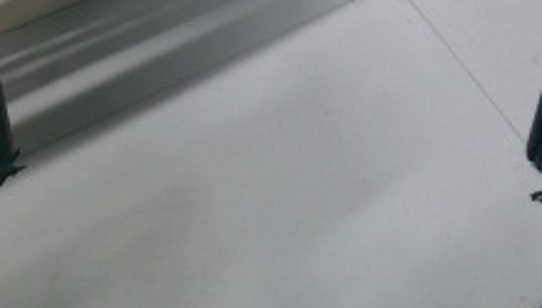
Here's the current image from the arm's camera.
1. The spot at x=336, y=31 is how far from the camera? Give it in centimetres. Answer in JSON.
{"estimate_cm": 17.9}
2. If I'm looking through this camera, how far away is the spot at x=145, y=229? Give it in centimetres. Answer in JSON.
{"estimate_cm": 14.4}
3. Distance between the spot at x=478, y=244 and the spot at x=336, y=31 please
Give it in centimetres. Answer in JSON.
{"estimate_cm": 7.8}
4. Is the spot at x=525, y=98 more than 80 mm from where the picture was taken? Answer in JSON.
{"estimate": true}
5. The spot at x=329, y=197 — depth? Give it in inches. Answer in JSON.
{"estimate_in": 6.3}
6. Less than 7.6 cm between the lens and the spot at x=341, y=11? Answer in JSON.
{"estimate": false}
